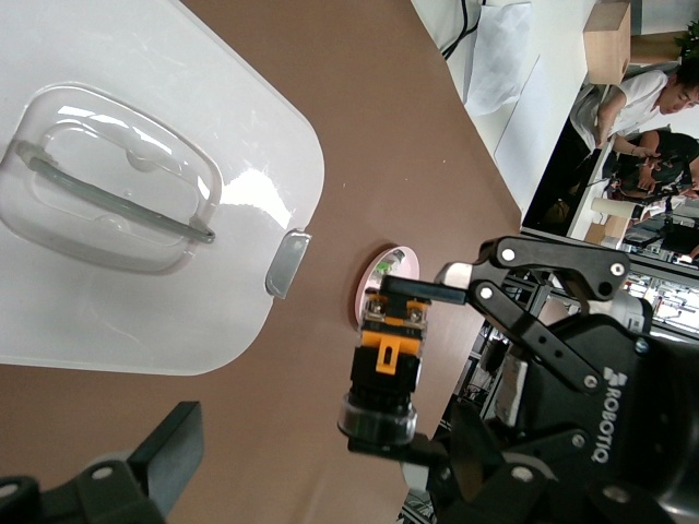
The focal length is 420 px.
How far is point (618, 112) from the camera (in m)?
1.963
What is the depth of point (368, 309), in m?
0.191
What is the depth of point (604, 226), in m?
2.011
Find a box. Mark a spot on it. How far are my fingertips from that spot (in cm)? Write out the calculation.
Where the fingertips would meet: at (326, 426), depth ≈ 16.4 cm
Box: at (607, 27), depth ≈ 119.9 cm
Ahead = object depth − fingertip depth = 119.9 − 16.4 = 103.5 cm
Right of the fingertips ≈ 73.8 cm
Down from the fingertips ≈ -74.5 cm
Straight-line distance = √(ahead² + right² + down²) = √(103.5² + 73.8² + (-74.5)²) = 147.3 cm
